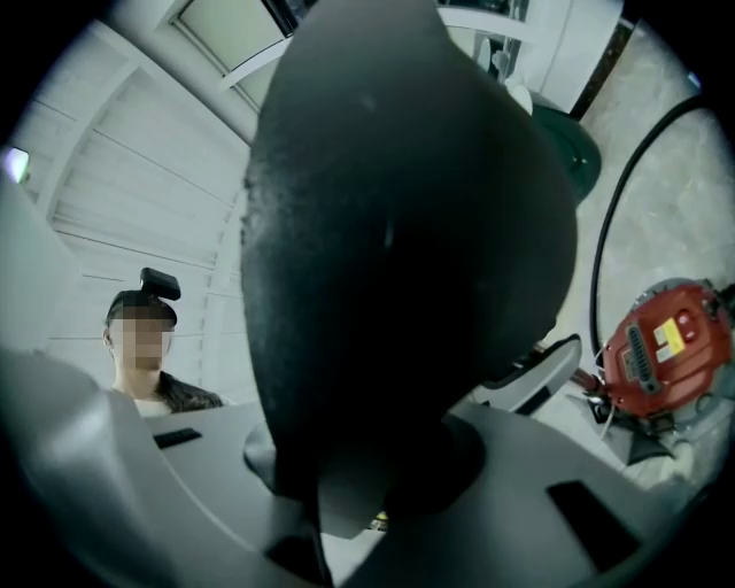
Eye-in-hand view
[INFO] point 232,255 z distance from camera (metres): 1.52
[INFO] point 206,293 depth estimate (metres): 1.35
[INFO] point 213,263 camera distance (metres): 1.40
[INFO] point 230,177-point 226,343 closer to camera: point 230,177
